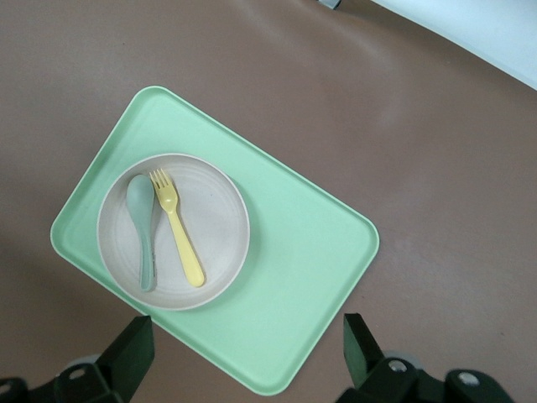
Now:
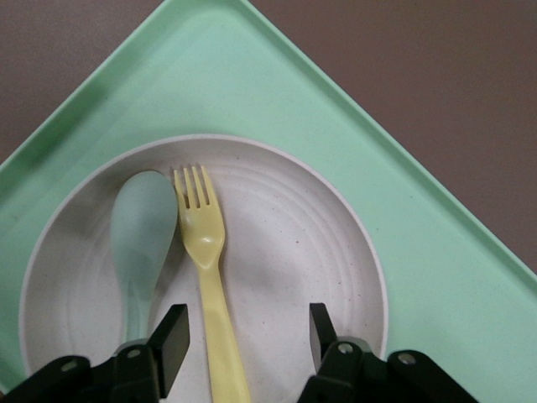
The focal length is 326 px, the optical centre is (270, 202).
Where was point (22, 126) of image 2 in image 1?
[82, 165]
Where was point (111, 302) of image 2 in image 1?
[133, 235]
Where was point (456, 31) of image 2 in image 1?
[273, 80]
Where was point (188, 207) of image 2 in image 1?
[159, 188]
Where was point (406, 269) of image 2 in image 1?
[266, 199]
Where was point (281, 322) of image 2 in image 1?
[210, 233]
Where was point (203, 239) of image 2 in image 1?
[167, 200]
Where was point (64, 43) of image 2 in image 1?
[93, 124]
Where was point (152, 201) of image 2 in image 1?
[142, 187]
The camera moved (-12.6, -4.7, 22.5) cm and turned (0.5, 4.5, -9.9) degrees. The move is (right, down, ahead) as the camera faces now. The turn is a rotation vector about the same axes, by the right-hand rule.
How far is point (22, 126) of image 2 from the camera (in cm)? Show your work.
Match in image 1: (82, 165)
Lens distortion: small
Corrected for the turn = (82, 165) rotated by (-0.5, -4.5, 9.9) degrees = (56, 131)
Shift in x = 56 - 22 = 34 px
Pixels from centre = 56 - 270 = -214 px
Depth = (focal length * move right - pixels from centre * move ahead) / shift = (326 * (-12.6) - (-214) * 22.5) / 34 = (-4107.6 - (-4815)) / 34 = 707.4 / 34 = 20.8 cm
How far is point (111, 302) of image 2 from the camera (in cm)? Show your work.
Match in image 1: (133, 235)
Lens distortion: small
Corrected for the turn = (133, 235) rotated by (-0.5, -4.5, 9.9) degrees = (98, 212)
Shift in y = 212 - 302 = -90 px
Pixels from centre = 212 - 202 = 10 px
Depth = (focal length * move down - pixels from centre * move ahead) / shift = (326 * (-4.7) - 10 * 22.5) / (-90) = (-1532.2 - 225) / (-90) = -1757.2 / (-90) = 19.5 cm
